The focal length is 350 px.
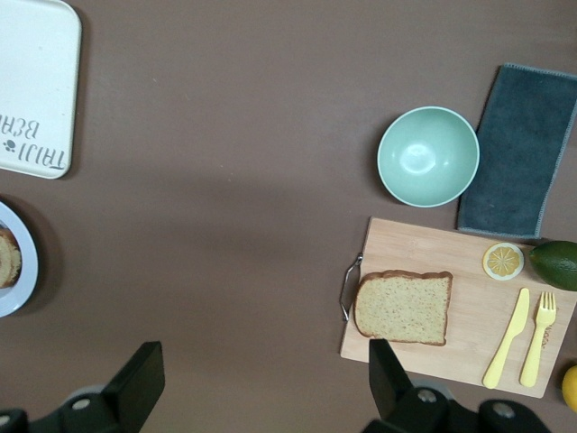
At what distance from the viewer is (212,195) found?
549 mm

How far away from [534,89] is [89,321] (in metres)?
0.789

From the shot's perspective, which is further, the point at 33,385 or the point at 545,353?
the point at 33,385

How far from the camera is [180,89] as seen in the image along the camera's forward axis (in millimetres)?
525

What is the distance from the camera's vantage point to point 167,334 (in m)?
0.597

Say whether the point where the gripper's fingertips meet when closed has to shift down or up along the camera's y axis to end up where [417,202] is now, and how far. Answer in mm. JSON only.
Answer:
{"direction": "up", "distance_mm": 81}

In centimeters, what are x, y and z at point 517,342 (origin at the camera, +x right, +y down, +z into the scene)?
(35.6, 19.5, 54.1)

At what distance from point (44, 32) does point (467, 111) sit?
64.1cm

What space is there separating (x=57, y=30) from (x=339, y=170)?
476 mm

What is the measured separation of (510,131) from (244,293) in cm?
46.9

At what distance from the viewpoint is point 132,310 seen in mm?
595

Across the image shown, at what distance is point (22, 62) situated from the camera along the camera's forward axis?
535 millimetres

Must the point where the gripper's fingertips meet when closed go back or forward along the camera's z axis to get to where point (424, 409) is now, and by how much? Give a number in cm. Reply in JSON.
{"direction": "back", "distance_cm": 6.7}

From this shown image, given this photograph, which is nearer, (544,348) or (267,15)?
(267,15)

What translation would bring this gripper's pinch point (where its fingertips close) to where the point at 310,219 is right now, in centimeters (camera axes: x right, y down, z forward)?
(4.2, -5.7, 38.0)

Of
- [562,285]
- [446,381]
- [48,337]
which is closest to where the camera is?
[562,285]

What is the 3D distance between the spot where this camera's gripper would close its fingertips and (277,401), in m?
0.510

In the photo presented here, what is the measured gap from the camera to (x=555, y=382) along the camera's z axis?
55.6cm

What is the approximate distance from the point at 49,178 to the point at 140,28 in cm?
27.9

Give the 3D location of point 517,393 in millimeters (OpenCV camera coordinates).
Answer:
(365, 283, 555)

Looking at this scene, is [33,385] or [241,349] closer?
[241,349]

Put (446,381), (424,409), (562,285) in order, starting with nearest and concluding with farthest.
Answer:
(424,409) → (562,285) → (446,381)

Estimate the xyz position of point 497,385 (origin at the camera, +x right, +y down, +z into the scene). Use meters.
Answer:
(0.332, 0.269, 0.555)

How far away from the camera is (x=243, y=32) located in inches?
19.83

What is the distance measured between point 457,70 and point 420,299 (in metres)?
0.336

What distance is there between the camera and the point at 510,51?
18.93 inches

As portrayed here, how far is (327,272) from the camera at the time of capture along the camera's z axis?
557 mm
